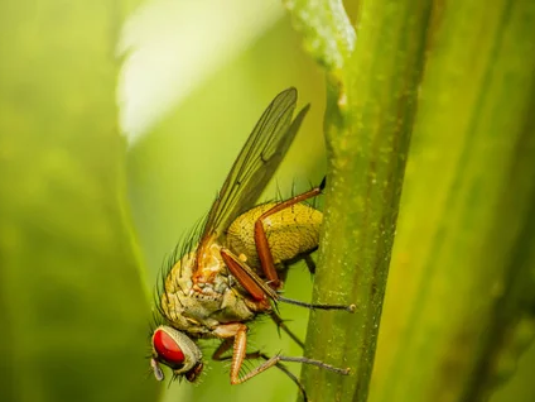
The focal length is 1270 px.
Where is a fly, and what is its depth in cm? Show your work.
Location: (240, 262)
Edge pixels: (192, 381), (295, 90)
Size in the image = √((295 − 192)² + (381 − 90)²) = 309 px
Physical size ≈ 1.2 cm
Distance from the camera = focal length × physical size / size in the image = 1270 × 1.2 / 309 = 4.9 cm
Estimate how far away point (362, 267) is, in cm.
3.4
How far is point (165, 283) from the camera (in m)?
0.05
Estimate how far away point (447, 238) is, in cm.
3.6
